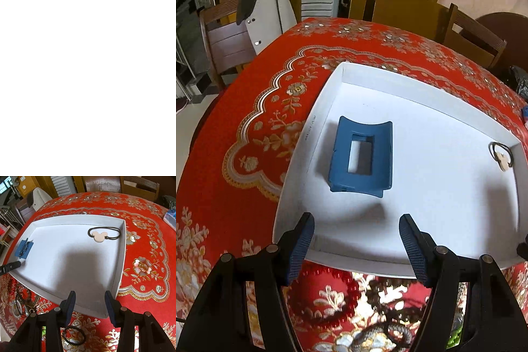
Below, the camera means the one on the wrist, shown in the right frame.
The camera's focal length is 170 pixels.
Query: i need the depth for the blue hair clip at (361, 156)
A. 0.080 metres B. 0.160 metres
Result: B
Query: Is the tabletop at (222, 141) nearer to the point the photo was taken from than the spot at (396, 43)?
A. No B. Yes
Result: B
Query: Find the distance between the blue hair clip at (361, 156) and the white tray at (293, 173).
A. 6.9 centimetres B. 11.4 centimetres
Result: A
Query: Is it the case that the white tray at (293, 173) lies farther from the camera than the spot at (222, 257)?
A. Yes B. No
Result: A
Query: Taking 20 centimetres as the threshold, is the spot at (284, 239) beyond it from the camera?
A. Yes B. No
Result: B
